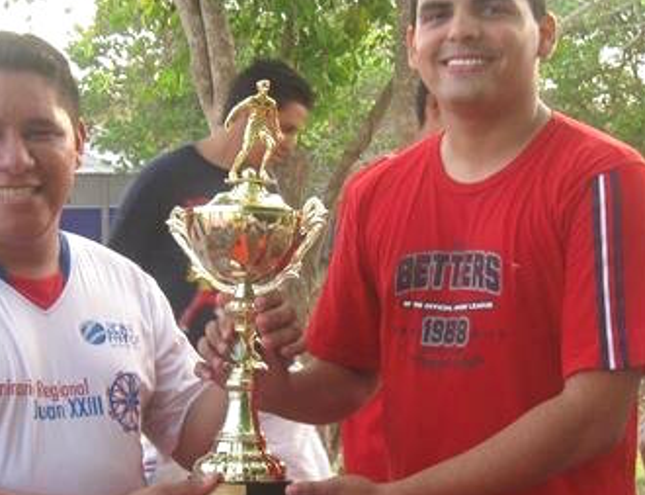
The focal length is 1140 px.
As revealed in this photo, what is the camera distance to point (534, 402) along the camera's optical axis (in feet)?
6.86

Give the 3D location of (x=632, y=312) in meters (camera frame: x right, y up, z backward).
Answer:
(0.53, -0.11, -1.99)

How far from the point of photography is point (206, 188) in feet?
14.0

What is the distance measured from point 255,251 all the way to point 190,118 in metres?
11.6

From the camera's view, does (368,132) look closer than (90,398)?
No

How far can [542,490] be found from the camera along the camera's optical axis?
209cm

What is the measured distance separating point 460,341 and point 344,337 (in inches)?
14.3

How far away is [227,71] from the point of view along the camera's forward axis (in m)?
5.54

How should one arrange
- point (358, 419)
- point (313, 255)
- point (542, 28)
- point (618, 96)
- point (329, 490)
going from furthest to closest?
point (618, 96) → point (313, 255) → point (358, 419) → point (542, 28) → point (329, 490)

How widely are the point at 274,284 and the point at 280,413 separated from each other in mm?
317

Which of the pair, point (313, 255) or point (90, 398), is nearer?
point (90, 398)

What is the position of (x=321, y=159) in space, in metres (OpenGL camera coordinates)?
(-0.02, 1.12, -14.56)

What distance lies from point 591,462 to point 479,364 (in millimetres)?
269

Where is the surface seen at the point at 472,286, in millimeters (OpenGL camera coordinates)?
(273, -73, -2120)

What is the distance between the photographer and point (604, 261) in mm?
1988

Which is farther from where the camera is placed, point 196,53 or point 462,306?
point 196,53

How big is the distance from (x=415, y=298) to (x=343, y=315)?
10.4 inches

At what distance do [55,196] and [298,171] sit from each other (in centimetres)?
363

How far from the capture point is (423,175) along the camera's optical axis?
7.48 feet

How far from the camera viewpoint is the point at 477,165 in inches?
86.9

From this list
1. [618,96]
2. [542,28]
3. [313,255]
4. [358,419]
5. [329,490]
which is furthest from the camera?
[618,96]

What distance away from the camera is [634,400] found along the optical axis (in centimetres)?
208

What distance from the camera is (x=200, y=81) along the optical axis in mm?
5803
